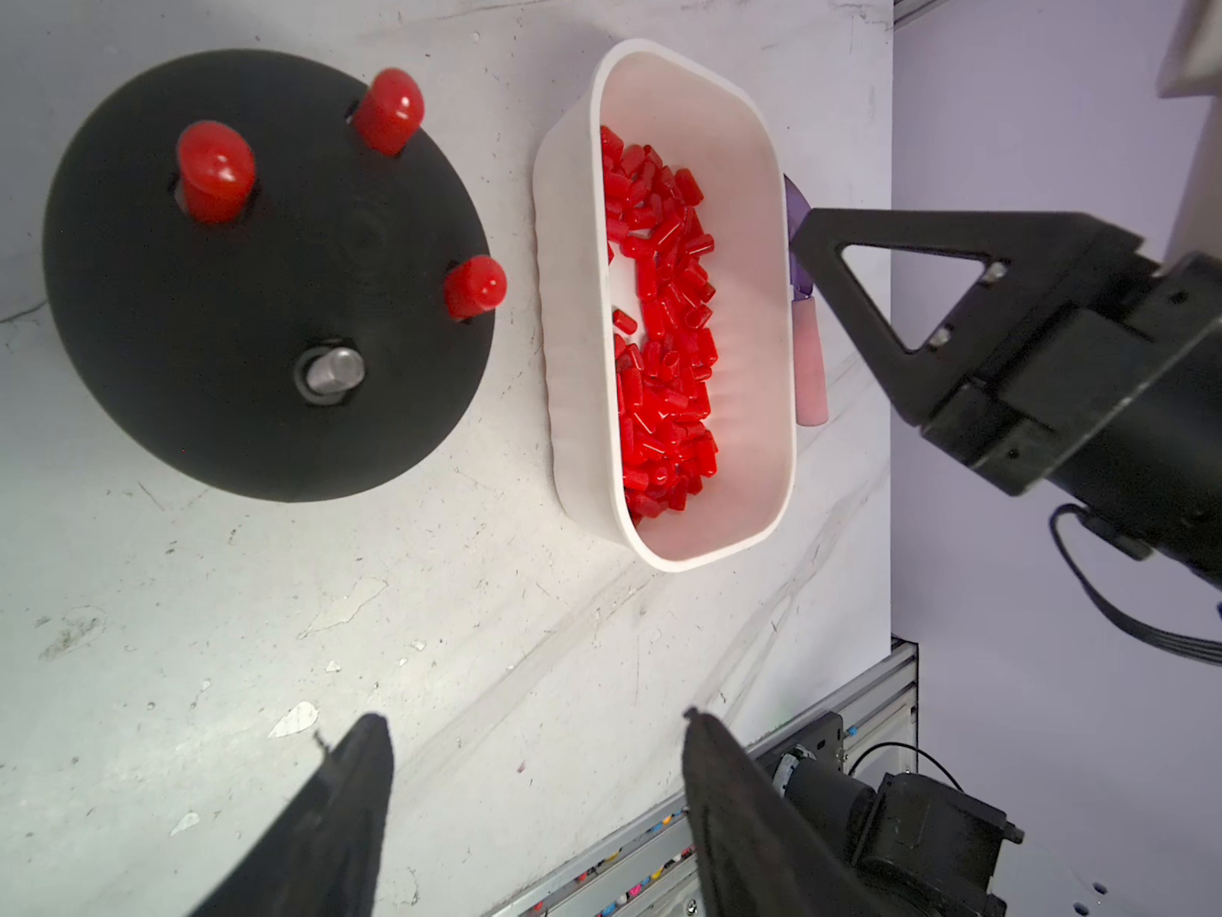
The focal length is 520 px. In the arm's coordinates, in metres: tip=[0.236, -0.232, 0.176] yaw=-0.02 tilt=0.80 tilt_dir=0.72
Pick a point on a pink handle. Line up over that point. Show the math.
Pink handle: at (810, 380)
Where the gripper would land: (321, 589)
Error right in the image ≈ 0.381 m
Error up in the image ≈ 0.118 m
Image right, in the arm's axes = (cos(yaw), sin(yaw)) = (cos(-0.02), sin(-0.02)) = (1.000, -0.020)
Image up, in the arm's axes = (-sin(yaw), cos(yaw)) = (0.020, 1.000)
Move = error right × image right + error up × image up = 0.381 × (1.000, -0.020) + 0.118 × (0.020, 1.000) = (0.383, 0.110) m
Goal = tip + move = (0.236, -0.232) + (0.383, 0.110) = (0.619, -0.122) m
Distance to move = √(0.383² + 0.110²) = 0.398 m
Lined up before the move (within 0.02 m)? 0.398 ≥ 0.02, so no
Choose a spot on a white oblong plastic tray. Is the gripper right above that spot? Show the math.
White oblong plastic tray: at (657, 97)
Where the gripper would land: (321, 589)
Error right in the image ≈ 0.160 m
Error up in the image ≈ 0.240 m
Image right, in the arm's axes = (cos(yaw), sin(yaw)) = (cos(-0.02), sin(-0.02)) = (1.000, -0.020)
Image up, in the arm's axes = (-sin(yaw), cos(yaw)) = (0.020, 1.000)
Move = error right × image right + error up × image up = 0.160 × (1.000, -0.020) + 0.240 × (0.020, 1.000) = (0.165, 0.237) m
Goal = tip + move = (0.236, -0.232) + (0.165, 0.237) = (0.401, 0.005) m
Distance to move = √(0.165² + 0.237²) = 0.289 m
Lined up (within 0.02 m)? 0.289 ≥ 0.02, so no
